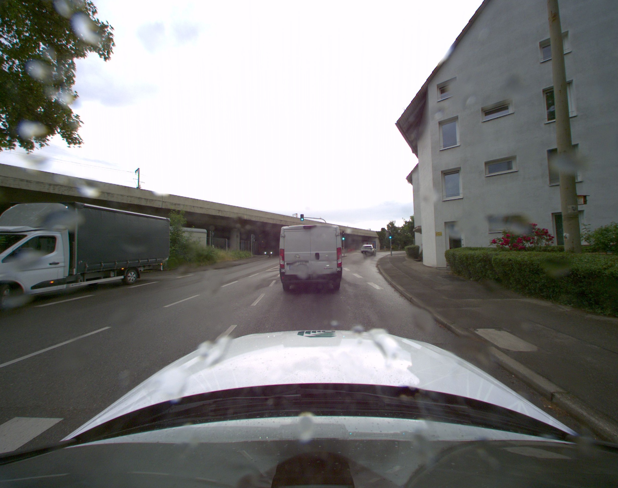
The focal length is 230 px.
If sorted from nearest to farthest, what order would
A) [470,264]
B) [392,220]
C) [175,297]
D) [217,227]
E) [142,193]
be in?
1. [175,297]
2. [470,264]
3. [142,193]
4. [217,227]
5. [392,220]

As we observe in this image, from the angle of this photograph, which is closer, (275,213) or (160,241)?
(160,241)

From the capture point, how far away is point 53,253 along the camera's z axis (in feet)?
24.5

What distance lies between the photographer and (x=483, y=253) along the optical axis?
24.6 feet

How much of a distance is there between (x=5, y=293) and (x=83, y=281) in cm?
221

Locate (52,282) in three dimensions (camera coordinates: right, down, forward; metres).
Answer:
(-8.30, 1.27, 7.36)

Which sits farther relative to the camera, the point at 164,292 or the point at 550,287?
the point at 164,292

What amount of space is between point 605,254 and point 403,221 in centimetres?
2972

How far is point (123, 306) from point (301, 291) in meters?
4.89

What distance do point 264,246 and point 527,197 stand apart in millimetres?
68775

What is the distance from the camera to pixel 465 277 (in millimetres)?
8760

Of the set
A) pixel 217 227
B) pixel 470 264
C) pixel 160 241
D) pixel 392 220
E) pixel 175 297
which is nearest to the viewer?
pixel 175 297

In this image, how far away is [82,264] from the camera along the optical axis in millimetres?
8206

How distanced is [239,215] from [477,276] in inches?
1241

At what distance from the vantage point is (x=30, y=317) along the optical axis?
6.86 m

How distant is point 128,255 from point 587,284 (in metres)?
14.5

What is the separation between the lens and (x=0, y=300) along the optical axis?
618 cm

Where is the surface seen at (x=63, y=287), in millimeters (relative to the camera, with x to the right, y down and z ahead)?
(-8338, 1488, 7716)

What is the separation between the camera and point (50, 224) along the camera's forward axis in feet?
24.7

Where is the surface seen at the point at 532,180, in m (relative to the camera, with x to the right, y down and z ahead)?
(9.70, -2.73, 10.22)

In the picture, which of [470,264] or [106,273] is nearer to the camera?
[470,264]

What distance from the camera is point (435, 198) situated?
12499 mm

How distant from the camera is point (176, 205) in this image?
27.7 metres
